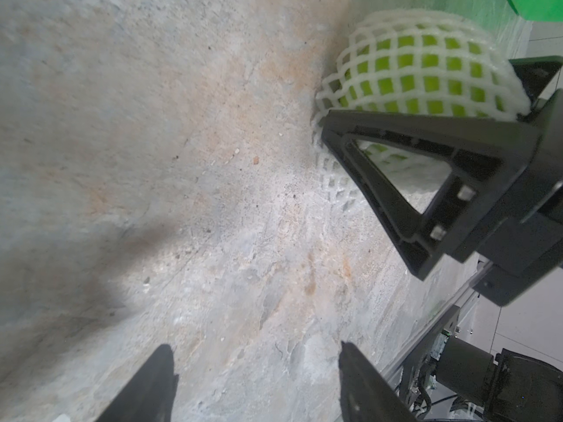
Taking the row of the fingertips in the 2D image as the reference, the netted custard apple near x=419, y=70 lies above it.
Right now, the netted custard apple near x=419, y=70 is 12.8 cm from the gripper tips.
